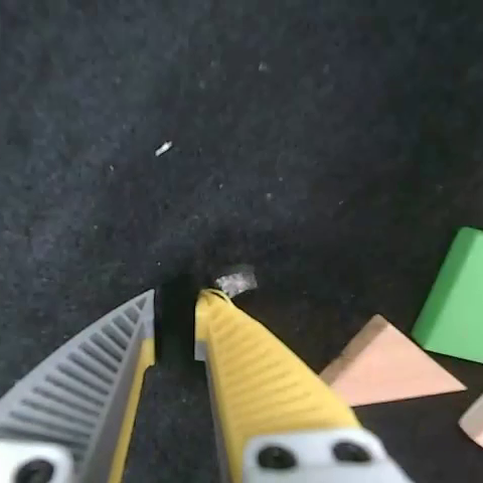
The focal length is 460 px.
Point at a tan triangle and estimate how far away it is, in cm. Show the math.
Location: (385, 363)
Endpoints: (374, 403), (420, 348)
Span in pixels = sqrt((420 - 374)^2 + (403 - 348)^2) = 72 px
Physical span ≈ 2.1 cm
Distance from the camera = focal length * physical span / span in pixels = 460 * 2.1 / 72 = 13.4 cm
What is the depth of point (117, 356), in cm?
10.2
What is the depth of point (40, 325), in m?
0.128
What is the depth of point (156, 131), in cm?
11.5
